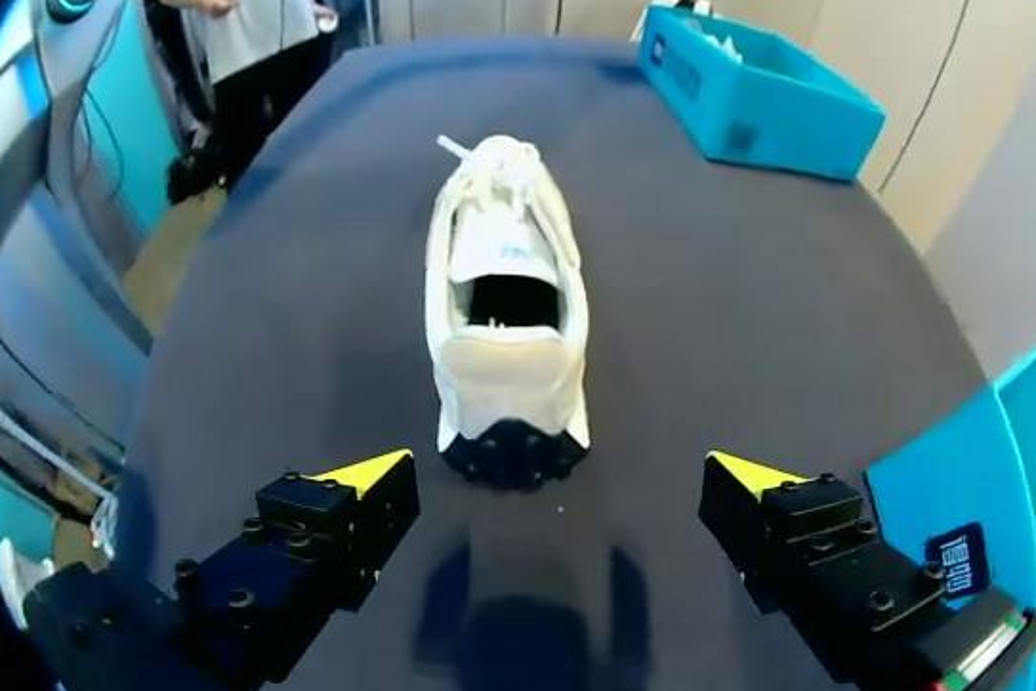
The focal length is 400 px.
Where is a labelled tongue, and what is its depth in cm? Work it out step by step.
Location: (493, 245)
Edges: (453, 245), (550, 247)
Apparent span = sqrt((550 - 453)^2 + (247 - 245)^2) = 97 px
Physical span: about 5.7 cm
Distance from the camera = focal length * physical span / apparent span = 400 * 5.7 / 97 = 23.5 cm
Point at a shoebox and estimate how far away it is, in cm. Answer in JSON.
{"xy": [760, 105], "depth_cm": 40.7}
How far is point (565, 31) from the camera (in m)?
1.71
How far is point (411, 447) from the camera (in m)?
0.24
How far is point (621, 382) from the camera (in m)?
0.28
